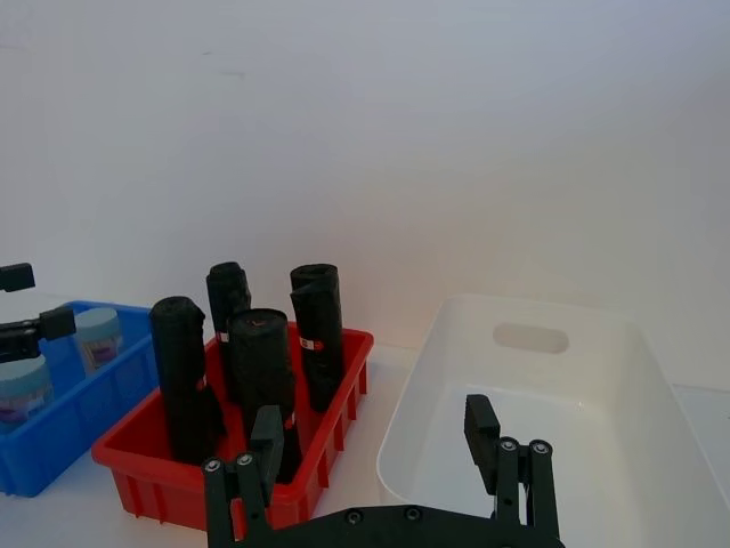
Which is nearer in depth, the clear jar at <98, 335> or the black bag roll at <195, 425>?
The black bag roll

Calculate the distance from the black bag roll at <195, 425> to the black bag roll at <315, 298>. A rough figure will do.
About 6 inches

